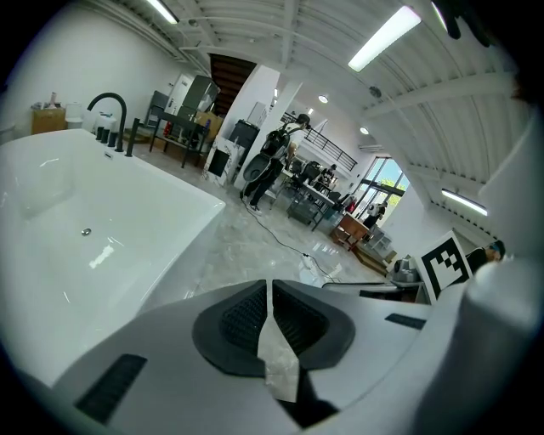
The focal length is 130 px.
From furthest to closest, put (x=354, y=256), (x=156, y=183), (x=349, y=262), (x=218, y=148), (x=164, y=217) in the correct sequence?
1. (x=354, y=256)
2. (x=349, y=262)
3. (x=218, y=148)
4. (x=156, y=183)
5. (x=164, y=217)

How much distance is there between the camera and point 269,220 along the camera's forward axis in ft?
6.694

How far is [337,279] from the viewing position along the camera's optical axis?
5.162ft

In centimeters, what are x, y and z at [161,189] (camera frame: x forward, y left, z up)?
(38.1, 39.5, 9.3)

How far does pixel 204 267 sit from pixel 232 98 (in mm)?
4584

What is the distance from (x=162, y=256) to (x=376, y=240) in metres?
5.188

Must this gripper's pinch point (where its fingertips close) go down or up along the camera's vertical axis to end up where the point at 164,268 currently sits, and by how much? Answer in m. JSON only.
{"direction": "down", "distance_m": 0.048}

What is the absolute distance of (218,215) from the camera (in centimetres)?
46.2

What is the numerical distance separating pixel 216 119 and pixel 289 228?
2722mm

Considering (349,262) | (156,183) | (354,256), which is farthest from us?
(354,256)

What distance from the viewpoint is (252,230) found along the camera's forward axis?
154.9cm

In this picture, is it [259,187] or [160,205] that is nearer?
[160,205]

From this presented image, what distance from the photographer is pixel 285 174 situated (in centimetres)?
227.8

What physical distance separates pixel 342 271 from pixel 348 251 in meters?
1.342

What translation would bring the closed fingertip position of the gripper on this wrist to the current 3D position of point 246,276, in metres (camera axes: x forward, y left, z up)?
(0.835, 0.192, -0.439)

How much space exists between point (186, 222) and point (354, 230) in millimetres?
3311

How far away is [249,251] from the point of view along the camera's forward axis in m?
1.200

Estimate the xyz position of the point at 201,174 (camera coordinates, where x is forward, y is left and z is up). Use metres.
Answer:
(2.275, 1.356, 0.785)

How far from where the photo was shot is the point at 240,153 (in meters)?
2.178

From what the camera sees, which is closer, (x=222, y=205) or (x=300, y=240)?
(x=222, y=205)

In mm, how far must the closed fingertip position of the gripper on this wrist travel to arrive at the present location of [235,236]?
1245

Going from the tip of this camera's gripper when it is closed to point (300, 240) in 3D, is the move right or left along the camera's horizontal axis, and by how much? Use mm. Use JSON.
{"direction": "right", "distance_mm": 491}

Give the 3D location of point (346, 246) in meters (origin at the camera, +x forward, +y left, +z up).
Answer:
(3.071, -2.035, -0.866)

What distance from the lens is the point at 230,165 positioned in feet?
6.764

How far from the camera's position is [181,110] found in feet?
7.210

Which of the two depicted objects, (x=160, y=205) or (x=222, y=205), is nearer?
(x=160, y=205)

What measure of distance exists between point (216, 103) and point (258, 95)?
1.641 m
